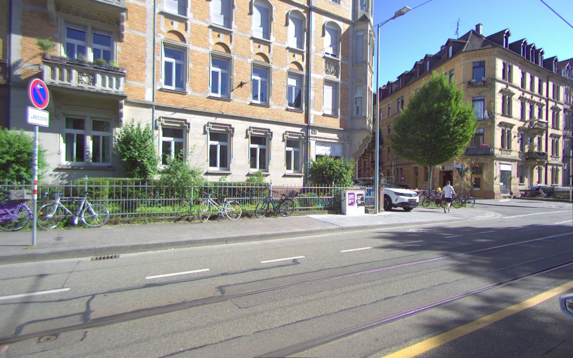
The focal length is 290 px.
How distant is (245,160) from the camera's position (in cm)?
1738

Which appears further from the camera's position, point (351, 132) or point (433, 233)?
point (351, 132)

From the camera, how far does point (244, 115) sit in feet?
56.7

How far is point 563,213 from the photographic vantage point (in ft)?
50.2

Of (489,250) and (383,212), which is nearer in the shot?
(489,250)

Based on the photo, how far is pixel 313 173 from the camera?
16.0m

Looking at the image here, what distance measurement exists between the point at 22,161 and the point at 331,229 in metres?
9.41

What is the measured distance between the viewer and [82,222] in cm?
841

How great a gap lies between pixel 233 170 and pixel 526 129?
37169 millimetres

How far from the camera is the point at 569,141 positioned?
140 ft

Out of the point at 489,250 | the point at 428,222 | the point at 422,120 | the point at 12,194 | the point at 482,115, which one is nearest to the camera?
the point at 489,250

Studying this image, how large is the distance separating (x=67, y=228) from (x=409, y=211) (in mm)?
13246

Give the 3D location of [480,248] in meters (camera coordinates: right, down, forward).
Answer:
(4.38, 1.48, 6.69)

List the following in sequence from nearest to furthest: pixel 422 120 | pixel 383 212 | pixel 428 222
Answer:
pixel 428 222 → pixel 383 212 → pixel 422 120

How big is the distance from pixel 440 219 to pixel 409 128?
443 inches

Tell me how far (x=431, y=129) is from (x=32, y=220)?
70.3 feet

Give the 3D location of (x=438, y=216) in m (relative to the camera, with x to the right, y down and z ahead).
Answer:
(6.53, 1.50, 12.84)

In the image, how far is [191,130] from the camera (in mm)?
15808

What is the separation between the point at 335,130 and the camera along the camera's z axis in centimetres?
2065

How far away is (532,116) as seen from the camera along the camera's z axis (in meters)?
34.7

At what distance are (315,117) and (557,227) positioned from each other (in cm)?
1345

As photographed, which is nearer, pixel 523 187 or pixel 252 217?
pixel 252 217

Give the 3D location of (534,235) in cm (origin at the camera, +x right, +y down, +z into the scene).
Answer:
(693, 148, 827)
